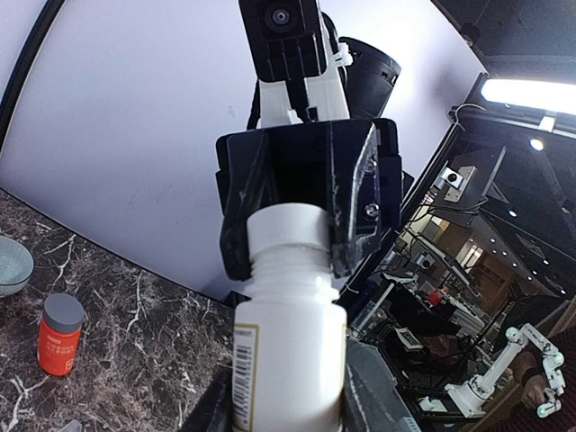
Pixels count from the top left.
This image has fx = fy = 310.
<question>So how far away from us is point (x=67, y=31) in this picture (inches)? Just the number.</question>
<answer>19.2</answer>
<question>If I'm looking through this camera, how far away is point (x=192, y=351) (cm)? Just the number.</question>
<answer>50.6</answer>
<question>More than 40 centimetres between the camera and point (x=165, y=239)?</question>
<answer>Yes</answer>
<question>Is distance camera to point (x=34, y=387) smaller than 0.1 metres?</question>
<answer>No</answer>
